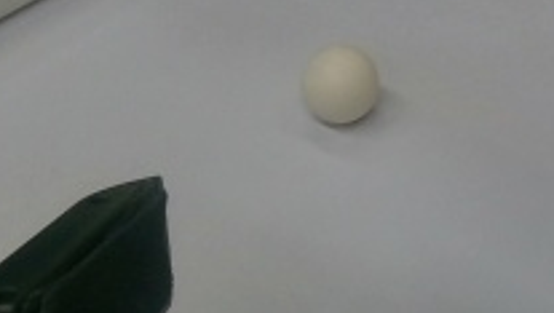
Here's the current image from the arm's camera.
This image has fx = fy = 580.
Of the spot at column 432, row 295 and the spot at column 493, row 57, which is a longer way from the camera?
the spot at column 493, row 57
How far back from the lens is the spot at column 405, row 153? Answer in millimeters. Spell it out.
two hundred ninety-one millimetres
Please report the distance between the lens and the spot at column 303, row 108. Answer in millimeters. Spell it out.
three hundred twenty-six millimetres
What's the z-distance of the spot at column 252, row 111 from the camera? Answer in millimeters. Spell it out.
three hundred twenty-nine millimetres
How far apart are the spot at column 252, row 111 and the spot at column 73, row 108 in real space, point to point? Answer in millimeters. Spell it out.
one hundred five millimetres
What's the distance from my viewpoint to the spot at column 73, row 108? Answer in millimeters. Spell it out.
three hundred fifty-two millimetres
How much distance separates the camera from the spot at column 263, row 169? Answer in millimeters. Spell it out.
two hundred ninety-seven millimetres
